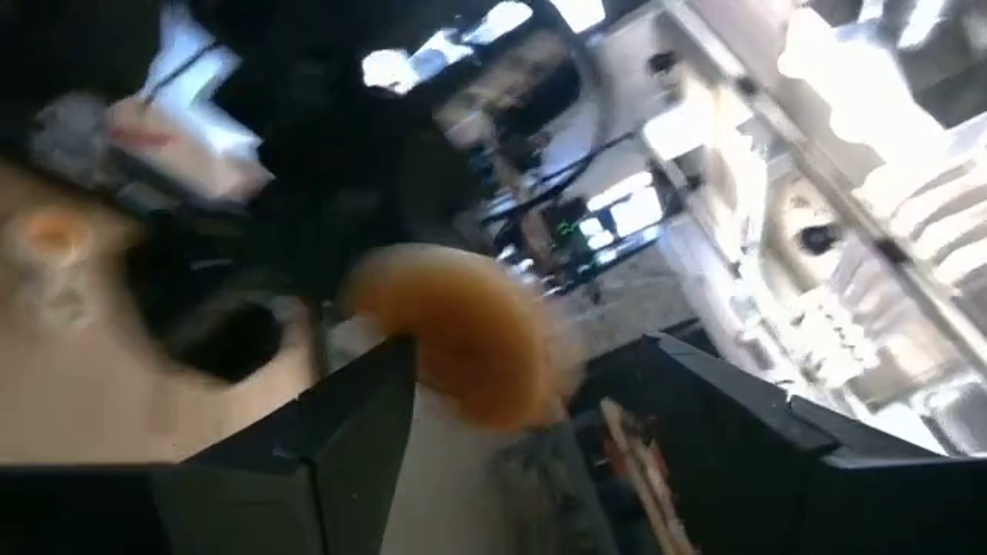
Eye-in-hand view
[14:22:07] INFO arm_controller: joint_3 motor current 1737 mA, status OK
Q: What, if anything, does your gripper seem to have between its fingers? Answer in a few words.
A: A blurry orange-brown donut
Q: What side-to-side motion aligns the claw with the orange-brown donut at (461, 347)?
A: 1.7 cm to the left
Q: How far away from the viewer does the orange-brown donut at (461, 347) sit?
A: 11.3 cm
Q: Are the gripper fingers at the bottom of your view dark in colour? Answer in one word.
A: Yes
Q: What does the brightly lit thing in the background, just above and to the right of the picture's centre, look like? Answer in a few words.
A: A lit computer screen
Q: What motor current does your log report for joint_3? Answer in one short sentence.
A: The joint_3 motor current is 1737 mA.
